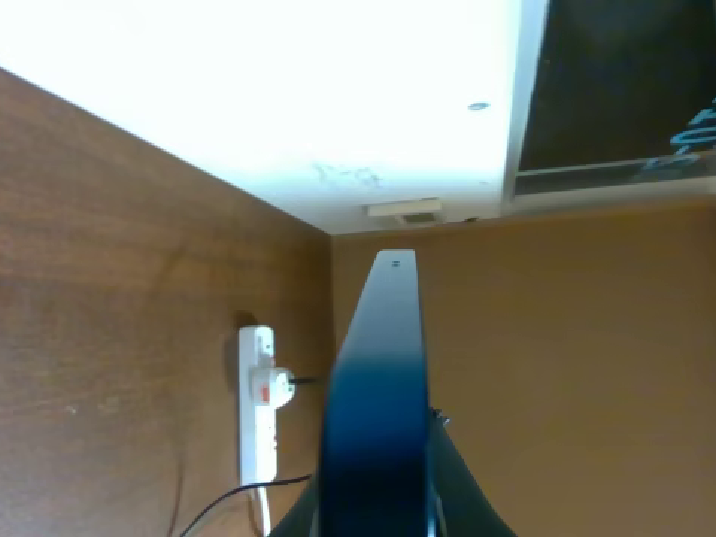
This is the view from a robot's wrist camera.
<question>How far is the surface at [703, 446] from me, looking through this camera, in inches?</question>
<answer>Roughly 31.9 in</answer>
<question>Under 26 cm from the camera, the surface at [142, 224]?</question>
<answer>No</answer>
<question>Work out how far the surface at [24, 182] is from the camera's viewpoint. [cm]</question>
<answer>Roughly 37.4 cm</answer>
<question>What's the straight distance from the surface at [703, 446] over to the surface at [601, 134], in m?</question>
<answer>Roughly 0.594 m</answer>
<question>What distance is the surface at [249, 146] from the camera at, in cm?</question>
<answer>Roughly 53.6 cm</answer>
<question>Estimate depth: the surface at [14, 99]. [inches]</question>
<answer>Roughly 14.6 in</answer>
